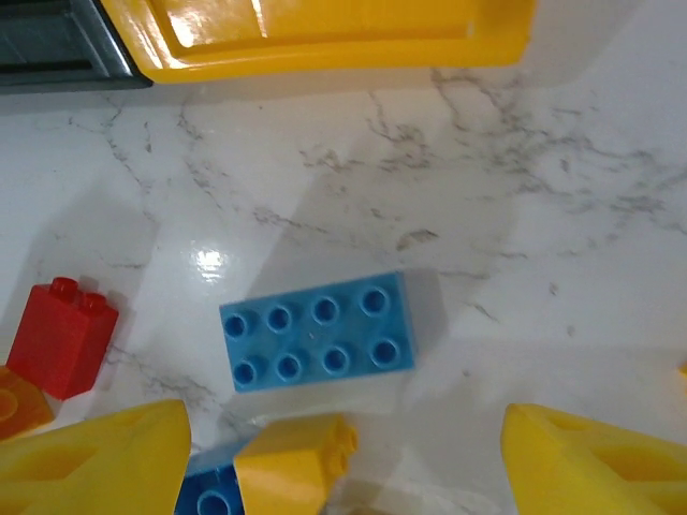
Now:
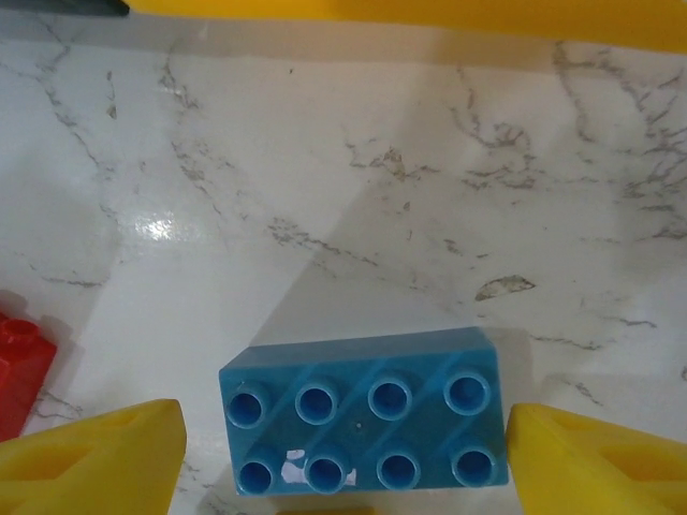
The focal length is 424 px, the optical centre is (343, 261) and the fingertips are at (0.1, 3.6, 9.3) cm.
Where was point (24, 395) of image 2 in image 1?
[98, 345]
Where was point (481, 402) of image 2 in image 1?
[384, 307]
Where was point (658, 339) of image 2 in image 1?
[530, 266]
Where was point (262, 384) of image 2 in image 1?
[246, 311]
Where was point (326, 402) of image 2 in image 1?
[285, 317]
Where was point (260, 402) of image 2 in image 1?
[243, 321]
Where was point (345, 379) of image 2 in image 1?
[299, 303]
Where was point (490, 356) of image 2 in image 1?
[392, 278]
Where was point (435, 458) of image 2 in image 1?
[360, 351]
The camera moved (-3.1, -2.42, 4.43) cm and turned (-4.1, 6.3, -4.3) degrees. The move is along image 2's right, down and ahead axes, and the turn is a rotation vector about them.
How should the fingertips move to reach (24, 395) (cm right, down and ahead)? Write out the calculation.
In image 1: (98, 345)
Lens distortion: small
Corrected for the turn = (98, 345) rotated by (4.1, -6.3, 4.3) degrees = (29, 297)
Disparity in y = 297 - 395 = -98 px
Pixels from centre = 297 - 261 = 36 px
Depth = (focal length × move down - pixels from centre × move ahead) / disparity = (424 × (-2.42) - 36 × 4.43) / (-98) = (-1026.08 - 159.48) / (-98) = -1185.56 / (-98) = 12.1 cm
Right of the camera = (x - centre x) × depth / focal length = (24 - 343) × 12.1 / 424 = -9.1 cm
Down from the camera = (y - centre y) × depth / focal length = (395 - 261) × 12.1 / 424 = 3.8 cm
From the fingertips = (right, down, depth) - fingertips = (-9.1, 3.8, 12.1) - (0.1, 3.6, 9.3) = (-9.2, 0.2, 2.8) cm
Between the fingers? no
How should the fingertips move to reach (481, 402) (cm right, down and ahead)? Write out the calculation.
In image 1: (384, 307)
Lens distortion: small
Corrected for the turn = (384, 307) rotated by (4.1, -6.3, 4.3) degrees = (335, 278)
Disparity in x = 335 - 481 = -146 px
Pixels from centre = 335 - 343 = -8 px
Depth = (focal length × move right - pixels from centre × move ahead) / disparity = (424 × (-3.1) - (-8) × 4.43) / (-146) = (-1314.4 - (-35.44)) / (-146) = -1278.96 / (-146) = 8.8 cm
Right of the camera = (x - centre x) × depth / focal length = (481 - 343) × 8.8 / 424 = 2.9 cm
Down from the camera = (y - centre y) × depth / focal length = (402 - 261) × 8.8 / 424 = 2.9 cm
From the fingertips = (right, down, depth) - fingertips = (2.9, 2.9, 8.8) - (0.1, 3.6, 9.3) = (2.8, -0.7, -0.5) cm
Between the fingers? maybe
